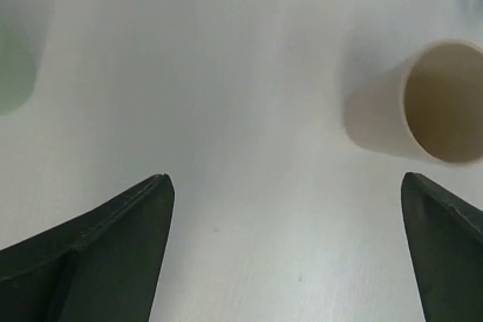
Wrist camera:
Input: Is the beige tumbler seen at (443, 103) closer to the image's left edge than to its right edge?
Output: no
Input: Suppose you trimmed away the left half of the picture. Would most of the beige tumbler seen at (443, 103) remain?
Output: yes
